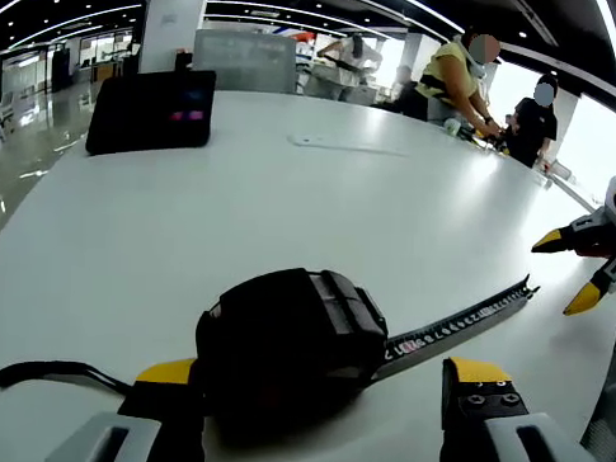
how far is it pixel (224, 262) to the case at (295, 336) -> 15.7 centimetres
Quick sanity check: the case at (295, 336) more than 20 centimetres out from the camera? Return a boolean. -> false
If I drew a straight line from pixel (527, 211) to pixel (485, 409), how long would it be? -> 72.5 centimetres
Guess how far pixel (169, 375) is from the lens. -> 8.2 centimetres
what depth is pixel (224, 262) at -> 22.5 centimetres
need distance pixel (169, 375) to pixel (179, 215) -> 21.4 centimetres
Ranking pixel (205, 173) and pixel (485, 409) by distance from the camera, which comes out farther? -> pixel (205, 173)
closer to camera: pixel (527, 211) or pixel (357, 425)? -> pixel (357, 425)
